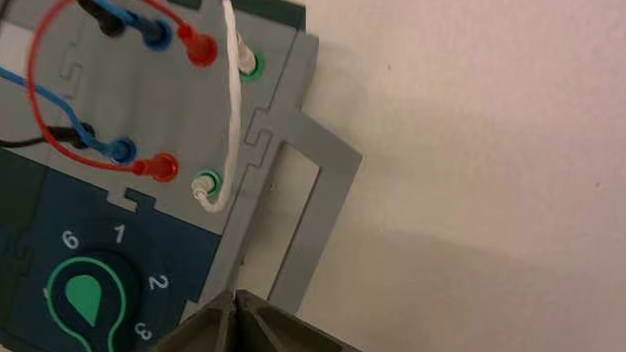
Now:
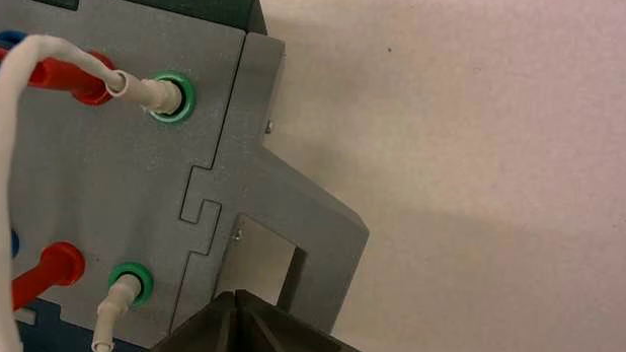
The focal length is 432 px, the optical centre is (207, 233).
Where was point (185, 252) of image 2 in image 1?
[245, 163]
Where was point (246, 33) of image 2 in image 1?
[297, 31]
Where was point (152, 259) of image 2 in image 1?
[223, 167]
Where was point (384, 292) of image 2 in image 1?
[376, 244]
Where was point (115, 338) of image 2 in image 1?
[190, 222]
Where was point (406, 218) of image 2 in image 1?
[395, 187]
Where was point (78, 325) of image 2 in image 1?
[165, 212]
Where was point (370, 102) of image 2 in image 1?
[373, 101]
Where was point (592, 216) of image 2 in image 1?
[529, 194]
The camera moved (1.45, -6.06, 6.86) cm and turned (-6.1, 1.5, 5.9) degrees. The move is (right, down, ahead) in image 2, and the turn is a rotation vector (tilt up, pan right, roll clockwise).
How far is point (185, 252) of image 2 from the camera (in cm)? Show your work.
Same point in image 1: (245, 163)
Lens distortion: small
Without the rotation = (245, 163) rotated by (6.1, -1.5, -5.9) degrees = (224, 112)
Disparity in y = 112 - 252 = -140 px
Pixels from centre = 112 - 233 = -121 px
Depth = (focal length * move down - pixels from centre * move ahead) / disparity = (432 * (-6.06) - (-121) * 6.86) / (-140) = (-2617.92 - (-830.06)) / (-140) = -1787.86 / (-140) = 12.8 cm
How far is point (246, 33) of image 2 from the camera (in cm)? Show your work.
Same point in image 1: (297, 31)
Lens distortion: small
Without the rotation = (297, 31) rotated by (6.1, -1.5, -5.9) degrees = (265, -35)
Disparity in y = -35 - 33 = -68 px
Pixels from centre = -35 - 233 = -268 px
Depth = (focal length * move down - pixels from centre * move ahead) / disparity = (432 * (-6.06) - (-268) * 6.86) / (-68) = (-2617.92 - (-1838.48)) / (-68) = -779.44 / (-68) = 11.5 cm
